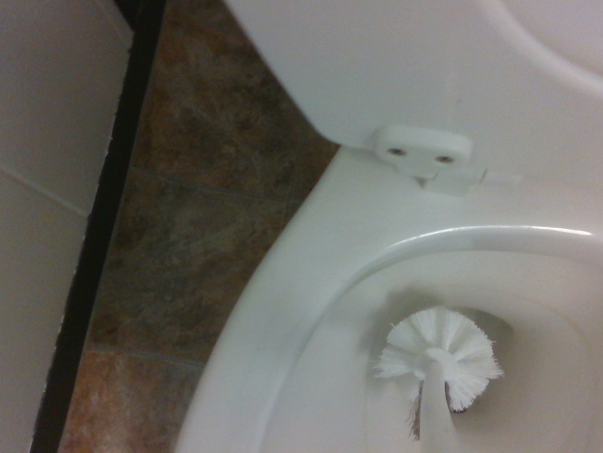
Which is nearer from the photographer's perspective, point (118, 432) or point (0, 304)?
point (0, 304)

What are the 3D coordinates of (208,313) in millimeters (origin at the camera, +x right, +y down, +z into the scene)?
(-101, 94, 638)

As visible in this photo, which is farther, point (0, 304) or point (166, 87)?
point (166, 87)

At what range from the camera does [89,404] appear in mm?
623

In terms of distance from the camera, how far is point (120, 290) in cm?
63.9

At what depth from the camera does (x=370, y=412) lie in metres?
0.411

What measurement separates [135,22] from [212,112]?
12.5cm

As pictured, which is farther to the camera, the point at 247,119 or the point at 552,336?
the point at 247,119

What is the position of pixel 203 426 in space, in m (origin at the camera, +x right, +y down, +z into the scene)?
(-0.042, 0.086, 0.256)

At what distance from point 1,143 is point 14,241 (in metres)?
0.084

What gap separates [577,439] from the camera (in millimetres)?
412

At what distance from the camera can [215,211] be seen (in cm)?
65.3

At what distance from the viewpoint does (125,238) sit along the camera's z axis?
647 millimetres

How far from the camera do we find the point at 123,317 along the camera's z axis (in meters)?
0.637

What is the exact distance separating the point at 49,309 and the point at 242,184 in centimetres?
23.4

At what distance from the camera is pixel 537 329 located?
45.0cm

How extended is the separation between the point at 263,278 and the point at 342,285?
0.035 meters

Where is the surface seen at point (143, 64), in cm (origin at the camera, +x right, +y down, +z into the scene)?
(-17.5, -18.0, 65.2)

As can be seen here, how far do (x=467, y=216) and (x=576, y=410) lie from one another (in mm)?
232

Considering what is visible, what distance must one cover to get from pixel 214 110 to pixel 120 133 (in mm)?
106

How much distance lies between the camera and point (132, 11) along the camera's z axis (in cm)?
63.5
